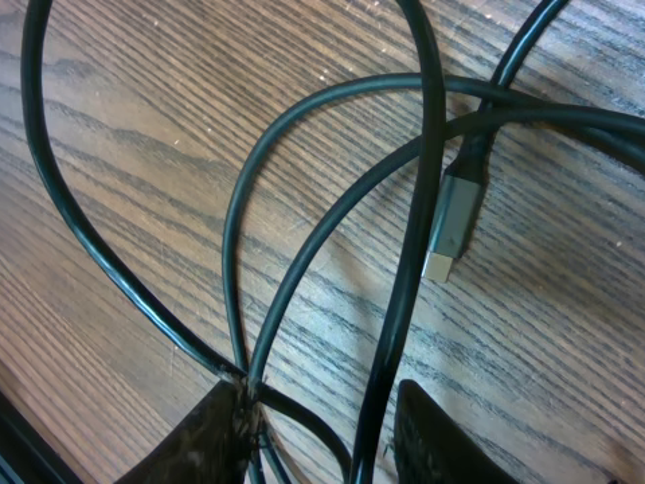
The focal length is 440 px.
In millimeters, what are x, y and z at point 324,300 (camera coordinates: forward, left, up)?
(148, -1, -20)

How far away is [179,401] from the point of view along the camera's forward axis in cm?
19.0

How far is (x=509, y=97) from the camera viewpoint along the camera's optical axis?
0.11m

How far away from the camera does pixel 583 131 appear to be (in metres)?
0.10

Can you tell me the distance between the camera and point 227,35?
143 mm

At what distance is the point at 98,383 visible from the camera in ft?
0.70

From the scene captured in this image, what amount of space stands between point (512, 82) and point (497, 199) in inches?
1.19

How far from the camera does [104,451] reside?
22.3 cm

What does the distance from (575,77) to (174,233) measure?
0.14 m

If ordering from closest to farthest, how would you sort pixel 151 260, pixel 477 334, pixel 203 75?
1. pixel 477 334
2. pixel 203 75
3. pixel 151 260

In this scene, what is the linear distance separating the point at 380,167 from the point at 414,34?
3.6 centimetres

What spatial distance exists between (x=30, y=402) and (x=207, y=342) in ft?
0.48

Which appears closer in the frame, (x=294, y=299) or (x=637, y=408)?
(x=637, y=408)

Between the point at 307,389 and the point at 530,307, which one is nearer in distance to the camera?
the point at 530,307

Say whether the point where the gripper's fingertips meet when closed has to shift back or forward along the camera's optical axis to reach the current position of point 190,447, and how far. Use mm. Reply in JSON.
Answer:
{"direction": "back", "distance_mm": 31}

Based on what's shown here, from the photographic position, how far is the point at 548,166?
111 mm

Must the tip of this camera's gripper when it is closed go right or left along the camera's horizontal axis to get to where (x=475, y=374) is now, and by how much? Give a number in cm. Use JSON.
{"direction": "right", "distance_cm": 4.5}

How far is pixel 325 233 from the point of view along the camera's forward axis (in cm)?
13.6

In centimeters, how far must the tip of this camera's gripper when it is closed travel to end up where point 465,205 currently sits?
6.2

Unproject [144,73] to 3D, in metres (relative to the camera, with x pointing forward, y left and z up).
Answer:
(0.161, 0.066, 0.062)

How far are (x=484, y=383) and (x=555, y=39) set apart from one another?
95 millimetres

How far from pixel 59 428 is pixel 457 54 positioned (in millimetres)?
263

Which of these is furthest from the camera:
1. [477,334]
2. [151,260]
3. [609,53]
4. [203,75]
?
[151,260]

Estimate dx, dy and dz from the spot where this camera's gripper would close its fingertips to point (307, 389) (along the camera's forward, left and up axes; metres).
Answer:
(0.064, 0.007, -0.019)

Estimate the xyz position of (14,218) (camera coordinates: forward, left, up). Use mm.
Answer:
(216, 153, 12)

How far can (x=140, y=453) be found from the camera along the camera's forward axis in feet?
0.69

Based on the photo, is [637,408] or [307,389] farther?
[307,389]
